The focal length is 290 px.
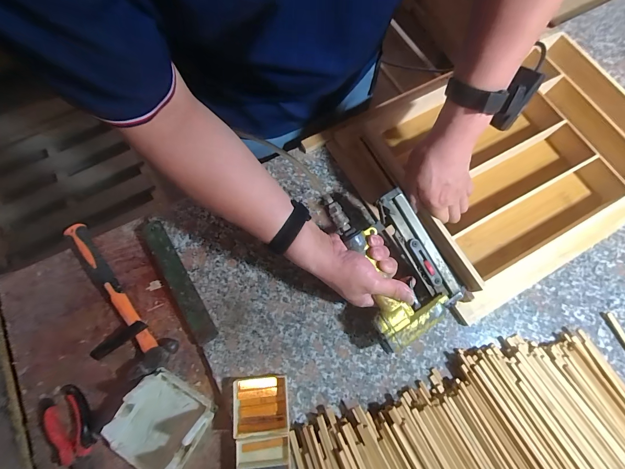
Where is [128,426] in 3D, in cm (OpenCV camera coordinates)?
(-26.1, 27.2, 41.3)

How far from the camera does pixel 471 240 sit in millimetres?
471

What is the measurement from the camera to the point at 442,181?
1.309 feet

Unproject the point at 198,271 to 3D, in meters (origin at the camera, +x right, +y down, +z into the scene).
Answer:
(-0.185, 0.061, 0.472)

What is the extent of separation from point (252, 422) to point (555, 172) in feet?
2.108

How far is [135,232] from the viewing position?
1.644 ft

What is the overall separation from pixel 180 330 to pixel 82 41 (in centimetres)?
39.2

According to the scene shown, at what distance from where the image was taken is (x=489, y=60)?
0.308 m

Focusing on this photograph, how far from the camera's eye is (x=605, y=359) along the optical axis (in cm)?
43.5

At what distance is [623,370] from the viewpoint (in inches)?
17.24

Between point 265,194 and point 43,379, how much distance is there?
447mm

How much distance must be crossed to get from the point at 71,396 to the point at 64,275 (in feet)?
0.626

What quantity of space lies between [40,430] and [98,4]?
1.794 feet

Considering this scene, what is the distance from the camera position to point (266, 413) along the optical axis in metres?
0.409

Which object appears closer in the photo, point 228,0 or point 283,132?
point 228,0

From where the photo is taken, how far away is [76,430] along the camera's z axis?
40.9 centimetres

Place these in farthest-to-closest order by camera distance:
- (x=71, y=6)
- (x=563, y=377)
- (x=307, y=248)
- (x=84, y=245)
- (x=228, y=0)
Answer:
1. (x=84, y=245)
2. (x=563, y=377)
3. (x=307, y=248)
4. (x=228, y=0)
5. (x=71, y=6)

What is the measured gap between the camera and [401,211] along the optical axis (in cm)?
41.8

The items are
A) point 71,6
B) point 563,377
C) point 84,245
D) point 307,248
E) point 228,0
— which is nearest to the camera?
point 71,6

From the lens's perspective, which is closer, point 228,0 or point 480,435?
point 228,0

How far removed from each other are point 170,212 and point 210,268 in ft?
0.410

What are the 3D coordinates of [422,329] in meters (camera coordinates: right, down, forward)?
(0.152, 0.131, 0.402)

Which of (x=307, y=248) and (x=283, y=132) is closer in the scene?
(x=307, y=248)
